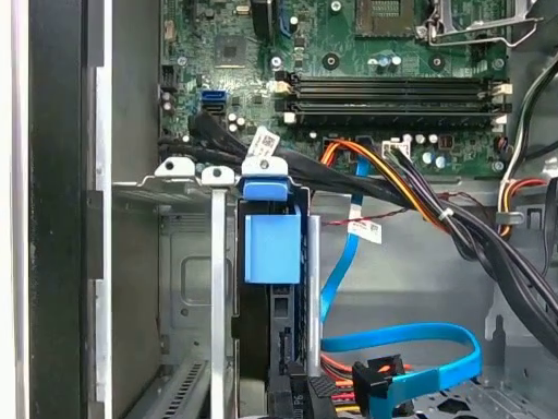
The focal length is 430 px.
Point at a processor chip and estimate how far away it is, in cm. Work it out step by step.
Location: (385, 14)
Edges: (356, 7), (413, 7)
Span in the image = 413 - 356 = 57 px
Real span ≈ 4.0 cm
Depth = focal length × real span / span in the image = 430 × 4.0 / 57 = 30.2 cm
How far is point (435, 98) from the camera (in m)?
0.30
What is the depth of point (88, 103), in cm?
15.3
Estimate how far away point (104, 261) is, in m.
0.15
